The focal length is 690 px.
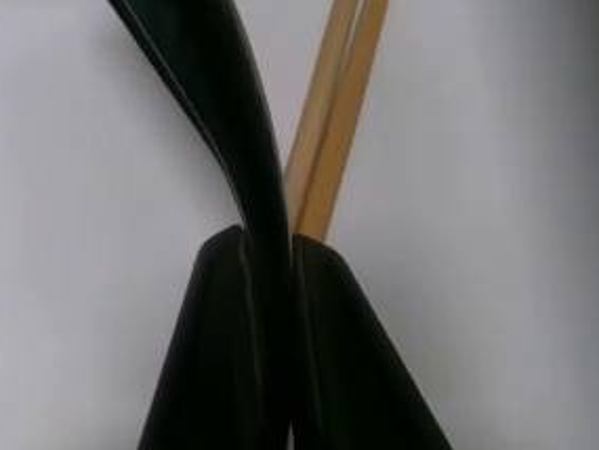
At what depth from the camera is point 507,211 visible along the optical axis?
17.5 cm

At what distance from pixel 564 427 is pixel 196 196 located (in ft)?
0.343

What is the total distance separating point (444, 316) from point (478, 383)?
18 mm

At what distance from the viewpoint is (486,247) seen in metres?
0.173

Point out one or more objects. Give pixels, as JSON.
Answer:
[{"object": "black utensil", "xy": [177, 24]}]

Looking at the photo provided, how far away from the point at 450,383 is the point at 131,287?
79 millimetres

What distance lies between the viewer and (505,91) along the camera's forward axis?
0.180 m

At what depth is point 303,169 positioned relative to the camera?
0.162m

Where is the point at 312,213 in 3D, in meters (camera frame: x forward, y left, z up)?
(0.161, -0.002, 0.003)

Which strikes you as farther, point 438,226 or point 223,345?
point 438,226

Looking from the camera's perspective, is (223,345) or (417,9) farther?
(417,9)

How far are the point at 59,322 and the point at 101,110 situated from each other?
0.162ft

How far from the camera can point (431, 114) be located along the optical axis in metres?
0.175

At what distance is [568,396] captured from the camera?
17.2 cm

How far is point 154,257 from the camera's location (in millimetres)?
154

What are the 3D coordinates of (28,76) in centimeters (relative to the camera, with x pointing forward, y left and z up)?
(15.2, 6.2, 3.4)

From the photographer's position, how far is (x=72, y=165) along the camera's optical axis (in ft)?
0.498
